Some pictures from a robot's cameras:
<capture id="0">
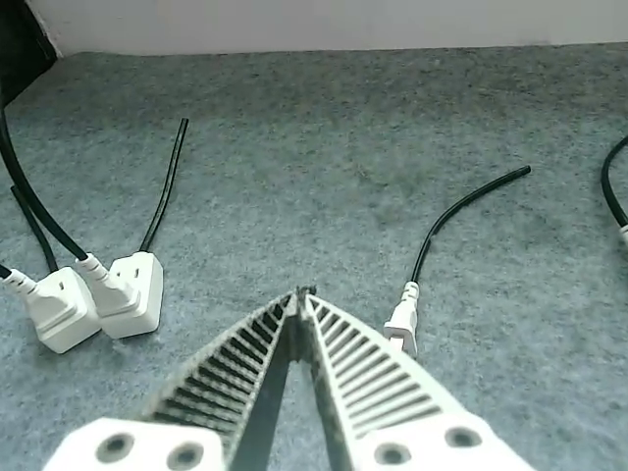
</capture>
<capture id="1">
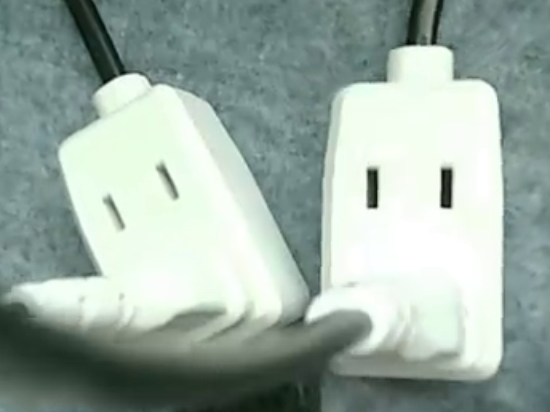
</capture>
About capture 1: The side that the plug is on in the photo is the left.
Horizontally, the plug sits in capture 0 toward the left.
